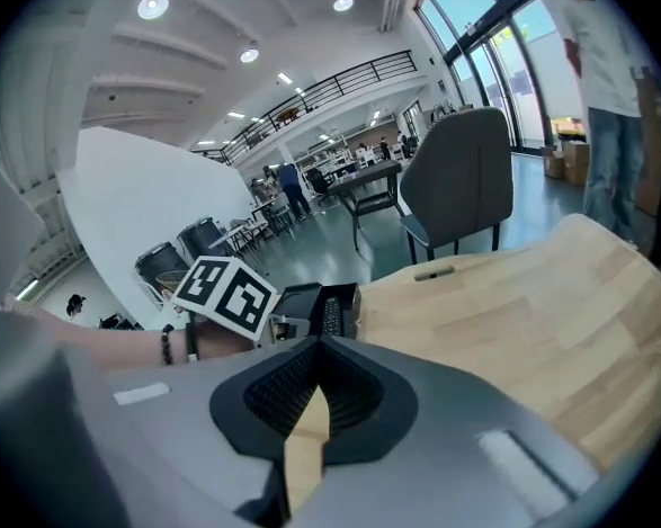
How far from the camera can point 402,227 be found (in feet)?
5.413

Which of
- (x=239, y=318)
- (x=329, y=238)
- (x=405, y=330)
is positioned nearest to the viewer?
(x=239, y=318)

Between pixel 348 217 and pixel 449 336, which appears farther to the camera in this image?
pixel 348 217

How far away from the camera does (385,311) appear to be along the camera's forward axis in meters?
0.420

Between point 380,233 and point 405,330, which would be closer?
point 405,330

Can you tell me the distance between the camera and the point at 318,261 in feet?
5.942

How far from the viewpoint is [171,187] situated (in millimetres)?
2228

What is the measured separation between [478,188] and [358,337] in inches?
21.68

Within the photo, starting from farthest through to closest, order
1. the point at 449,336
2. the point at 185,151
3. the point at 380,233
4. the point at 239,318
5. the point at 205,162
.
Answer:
1. the point at 205,162
2. the point at 185,151
3. the point at 380,233
4. the point at 449,336
5. the point at 239,318

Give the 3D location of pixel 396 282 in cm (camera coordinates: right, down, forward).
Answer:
(19.4, 5.4, 48.6)

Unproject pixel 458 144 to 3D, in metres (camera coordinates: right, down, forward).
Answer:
(0.337, -0.304, 0.328)

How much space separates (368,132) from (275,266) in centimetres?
546.8

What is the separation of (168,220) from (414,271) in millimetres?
3446

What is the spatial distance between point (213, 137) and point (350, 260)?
7558 mm

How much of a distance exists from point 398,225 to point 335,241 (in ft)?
2.466

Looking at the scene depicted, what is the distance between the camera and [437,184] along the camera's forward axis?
406 millimetres

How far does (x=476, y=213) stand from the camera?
1.502 ft

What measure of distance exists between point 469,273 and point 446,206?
0.679 ft

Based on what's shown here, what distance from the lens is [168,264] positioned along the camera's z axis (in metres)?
1.680

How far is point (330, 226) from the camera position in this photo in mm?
2578

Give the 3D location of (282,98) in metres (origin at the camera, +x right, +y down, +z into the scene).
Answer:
(-1.561, -5.492, 4.149)

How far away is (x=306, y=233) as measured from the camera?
2.797 meters

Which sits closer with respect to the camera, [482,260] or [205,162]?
[482,260]
